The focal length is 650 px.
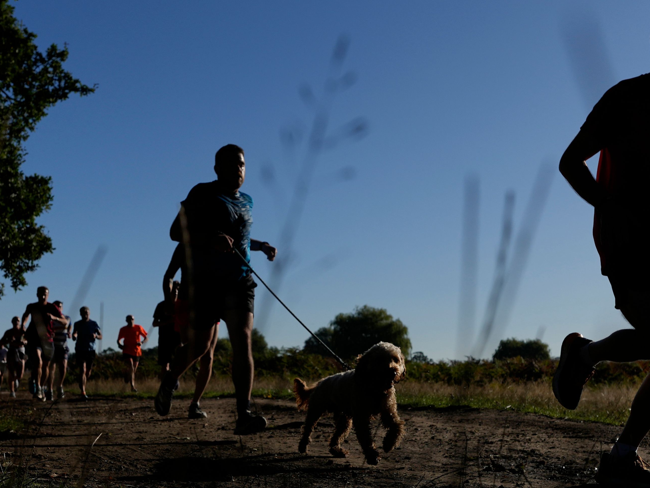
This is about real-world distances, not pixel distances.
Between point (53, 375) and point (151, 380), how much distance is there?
9.57 meters

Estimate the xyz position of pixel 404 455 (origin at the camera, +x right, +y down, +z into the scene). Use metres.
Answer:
(0.55, 1.46, 4.46)

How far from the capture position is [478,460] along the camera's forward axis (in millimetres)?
3889

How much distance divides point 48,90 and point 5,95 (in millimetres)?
1271

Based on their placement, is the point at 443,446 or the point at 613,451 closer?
the point at 613,451

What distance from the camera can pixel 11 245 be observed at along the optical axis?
19428 millimetres

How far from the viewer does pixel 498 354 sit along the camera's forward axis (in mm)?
1841

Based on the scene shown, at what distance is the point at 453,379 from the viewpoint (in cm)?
1025

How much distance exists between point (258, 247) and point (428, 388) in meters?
6.57

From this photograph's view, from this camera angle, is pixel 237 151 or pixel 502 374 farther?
pixel 502 374

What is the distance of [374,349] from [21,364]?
13.6 meters

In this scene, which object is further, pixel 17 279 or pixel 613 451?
pixel 17 279

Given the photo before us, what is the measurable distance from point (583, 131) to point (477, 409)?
537 centimetres

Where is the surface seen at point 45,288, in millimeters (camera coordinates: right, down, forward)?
(-4329, 689, 10631)

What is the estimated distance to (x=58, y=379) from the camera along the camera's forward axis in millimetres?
8373

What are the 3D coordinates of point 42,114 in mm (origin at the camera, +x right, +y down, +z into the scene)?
(-8707, -4027, 21115)

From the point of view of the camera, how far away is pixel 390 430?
4498 mm

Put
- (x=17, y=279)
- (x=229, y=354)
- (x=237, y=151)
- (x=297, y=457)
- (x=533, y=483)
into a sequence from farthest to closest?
(x=229, y=354) > (x=17, y=279) > (x=237, y=151) > (x=297, y=457) > (x=533, y=483)

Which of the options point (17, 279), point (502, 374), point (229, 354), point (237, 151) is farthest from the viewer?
point (229, 354)

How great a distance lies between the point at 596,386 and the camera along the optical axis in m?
13.2

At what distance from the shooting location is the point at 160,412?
5.71 m

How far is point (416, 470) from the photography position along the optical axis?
12.5ft

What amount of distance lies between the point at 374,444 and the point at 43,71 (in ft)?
65.6
